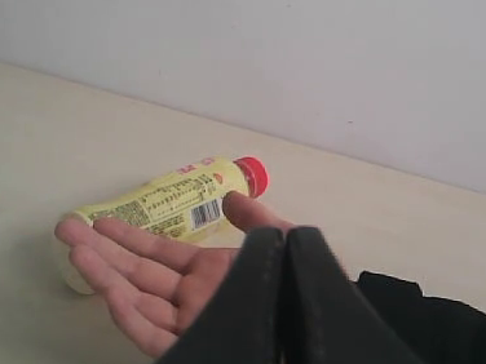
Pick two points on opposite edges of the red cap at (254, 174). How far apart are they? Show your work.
True span ≈ 3.9 cm
Opposite edges: (246, 156), (262, 192)
Span in pixels = √((262 - 246)² + (192 - 156)²) = 39 px
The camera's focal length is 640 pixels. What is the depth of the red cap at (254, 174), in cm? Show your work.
Depth = focal length · true span / span in pixels = 640 · 3.9 / 39 = 64.0 cm
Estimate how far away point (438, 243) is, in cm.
61.3
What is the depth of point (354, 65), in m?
0.704
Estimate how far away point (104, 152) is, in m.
0.675
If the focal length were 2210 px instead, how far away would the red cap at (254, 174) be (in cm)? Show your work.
Depth = focal length · true span / span in pixels = 2210 · 3.9 / 39 = 221.0 cm
